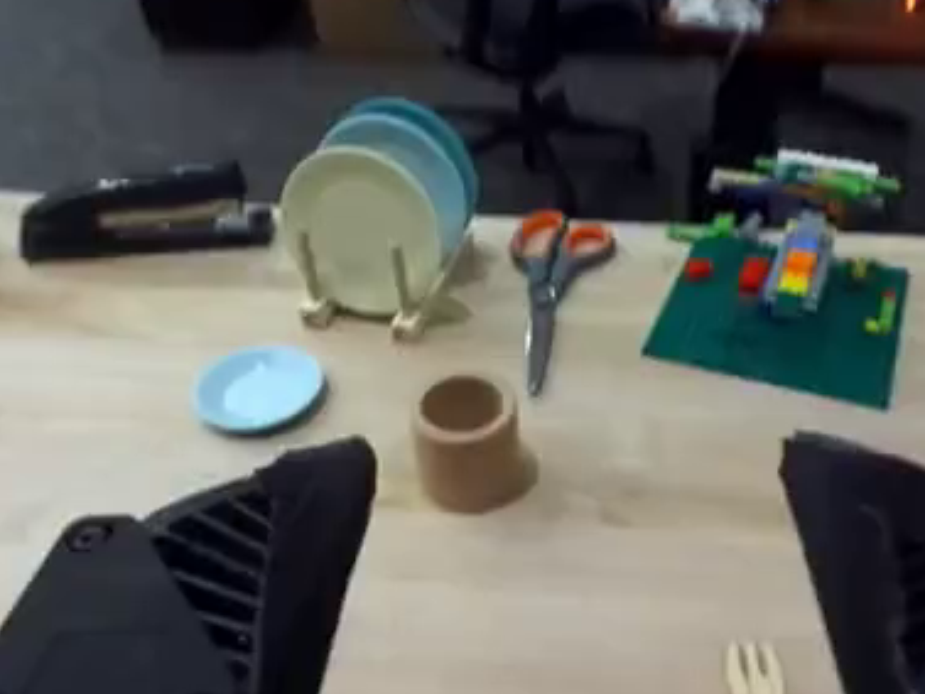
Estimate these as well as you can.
### Quick check: width of the light blue plate at column 258, row 388? No need to be exact.
roughly 8 centimetres

### distance the light blue plate at column 258, row 388 and the wooden fork at column 754, row 678
No need to be exact.
roughly 35 centimetres

### For this image, determine the depth of the wooden fork at column 754, row 678. No need to be exact.
roughly 42 centimetres

